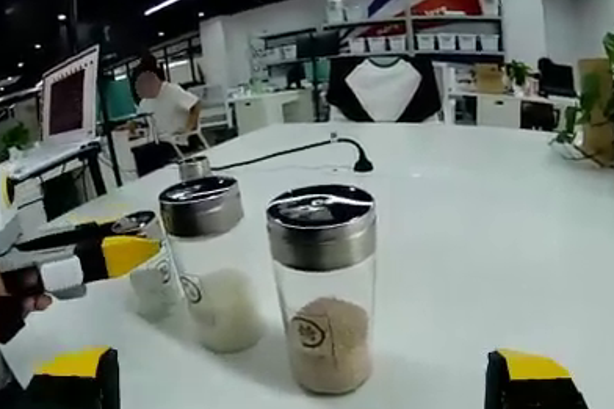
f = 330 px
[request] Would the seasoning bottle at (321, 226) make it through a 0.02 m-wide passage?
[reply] Nope
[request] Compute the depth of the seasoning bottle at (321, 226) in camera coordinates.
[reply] 0.137 m
